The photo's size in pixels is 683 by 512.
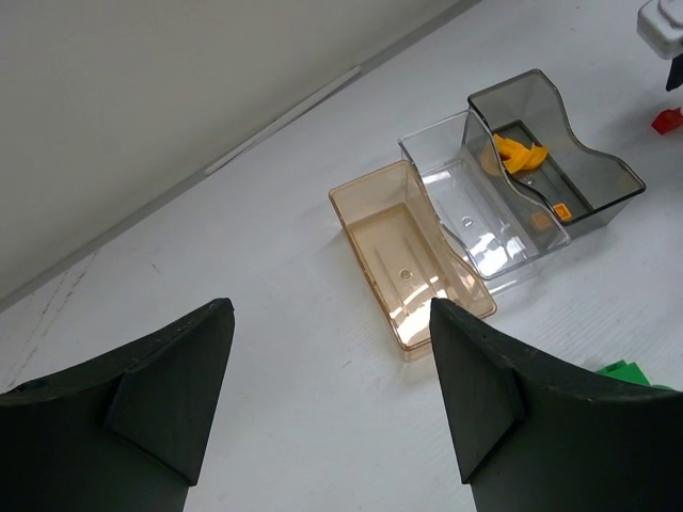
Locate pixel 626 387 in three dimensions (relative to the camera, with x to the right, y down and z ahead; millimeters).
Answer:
(46, 21, 68)

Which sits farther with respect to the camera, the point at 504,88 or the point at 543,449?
the point at 504,88

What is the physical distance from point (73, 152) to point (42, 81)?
0.075 m

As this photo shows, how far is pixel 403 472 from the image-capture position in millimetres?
337

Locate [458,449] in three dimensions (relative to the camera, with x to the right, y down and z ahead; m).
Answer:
(0.031, 0.052, 0.115)

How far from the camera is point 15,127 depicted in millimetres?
351

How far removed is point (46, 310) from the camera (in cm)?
44.2

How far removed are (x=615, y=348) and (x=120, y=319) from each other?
0.468 meters

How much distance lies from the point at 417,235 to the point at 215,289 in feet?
0.700

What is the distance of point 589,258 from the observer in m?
0.390

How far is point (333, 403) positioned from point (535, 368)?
0.306 m

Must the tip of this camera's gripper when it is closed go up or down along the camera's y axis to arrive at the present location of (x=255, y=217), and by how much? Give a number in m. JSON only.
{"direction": "up", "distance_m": 0.065}

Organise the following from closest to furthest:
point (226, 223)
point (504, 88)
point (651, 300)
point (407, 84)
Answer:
point (651, 300) < point (504, 88) < point (226, 223) < point (407, 84)

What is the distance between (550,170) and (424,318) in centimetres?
21.0

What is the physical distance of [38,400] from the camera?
0.062 metres

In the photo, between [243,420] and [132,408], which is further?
[243,420]

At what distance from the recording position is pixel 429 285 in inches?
15.71

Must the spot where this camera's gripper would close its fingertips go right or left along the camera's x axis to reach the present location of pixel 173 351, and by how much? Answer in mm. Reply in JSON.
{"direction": "left", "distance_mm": 36}

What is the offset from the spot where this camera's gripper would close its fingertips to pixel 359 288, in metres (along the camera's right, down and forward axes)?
(0.020, 0.010, 0.257)

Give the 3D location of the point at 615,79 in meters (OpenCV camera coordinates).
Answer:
(0.308, -0.208, 0.470)

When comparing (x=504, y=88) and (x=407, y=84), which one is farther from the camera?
(x=407, y=84)

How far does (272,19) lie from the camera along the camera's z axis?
42.5 cm

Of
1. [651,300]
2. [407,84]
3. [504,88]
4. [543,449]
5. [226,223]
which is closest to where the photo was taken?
[543,449]

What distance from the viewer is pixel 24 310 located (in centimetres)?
44.5

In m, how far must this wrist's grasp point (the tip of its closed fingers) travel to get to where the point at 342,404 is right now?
0.241

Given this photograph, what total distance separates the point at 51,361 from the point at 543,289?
1.595 ft

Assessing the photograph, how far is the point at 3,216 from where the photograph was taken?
40.2 centimetres
